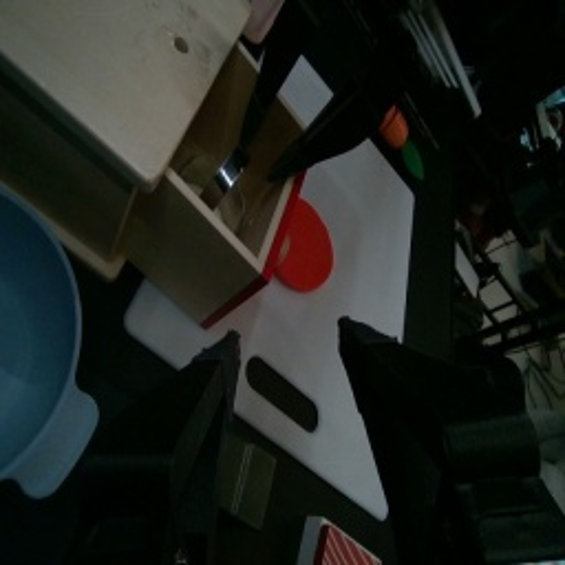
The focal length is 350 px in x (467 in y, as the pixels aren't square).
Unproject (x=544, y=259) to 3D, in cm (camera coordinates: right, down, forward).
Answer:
(217.6, -14.8, 283.3)

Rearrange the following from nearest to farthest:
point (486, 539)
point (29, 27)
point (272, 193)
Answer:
point (486, 539) < point (29, 27) < point (272, 193)

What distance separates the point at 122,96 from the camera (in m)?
0.162

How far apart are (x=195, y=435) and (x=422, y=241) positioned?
1.550ft

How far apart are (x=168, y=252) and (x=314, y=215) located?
0.178m

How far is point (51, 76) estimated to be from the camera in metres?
0.145

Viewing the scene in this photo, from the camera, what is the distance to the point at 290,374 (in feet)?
1.002

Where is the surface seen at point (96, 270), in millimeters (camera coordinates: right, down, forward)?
(-126, -6, 232)

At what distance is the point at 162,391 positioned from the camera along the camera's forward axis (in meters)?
0.094

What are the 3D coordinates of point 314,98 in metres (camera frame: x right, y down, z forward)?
(0.040, -0.175, 0.434)

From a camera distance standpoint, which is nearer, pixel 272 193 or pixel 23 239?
pixel 23 239

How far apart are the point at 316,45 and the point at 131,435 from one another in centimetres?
48.3

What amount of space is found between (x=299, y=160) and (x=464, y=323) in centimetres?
90.8

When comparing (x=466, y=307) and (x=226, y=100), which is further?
(x=466, y=307)

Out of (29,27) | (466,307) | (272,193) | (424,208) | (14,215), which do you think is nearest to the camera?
(29,27)

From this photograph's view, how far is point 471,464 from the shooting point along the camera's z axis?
2.79 inches

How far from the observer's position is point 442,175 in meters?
0.591

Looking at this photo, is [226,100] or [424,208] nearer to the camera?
[226,100]

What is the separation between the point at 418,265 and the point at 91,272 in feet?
1.298

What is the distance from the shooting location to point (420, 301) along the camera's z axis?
0.452 meters

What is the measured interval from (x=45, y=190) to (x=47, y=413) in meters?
0.099

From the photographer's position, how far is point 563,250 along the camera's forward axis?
274.0 centimetres

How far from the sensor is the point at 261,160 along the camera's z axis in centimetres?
27.8
